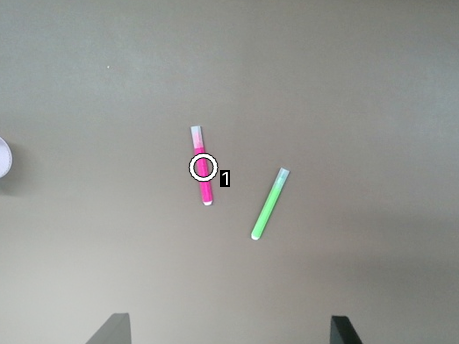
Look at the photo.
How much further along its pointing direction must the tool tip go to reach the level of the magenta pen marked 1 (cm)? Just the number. 41.1
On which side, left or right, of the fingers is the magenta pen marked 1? left
